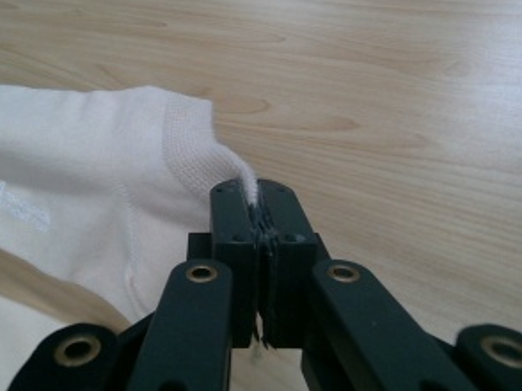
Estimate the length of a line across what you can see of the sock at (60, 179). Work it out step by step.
Actual size ≈ 7.4 cm
Edge pixels: (21, 257), (105, 92)
Apparent size = sqrt((105 - 21)^2 + (257 - 92)^2) = 185 px
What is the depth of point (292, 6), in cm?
28.0
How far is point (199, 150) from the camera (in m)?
0.11
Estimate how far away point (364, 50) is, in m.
0.23
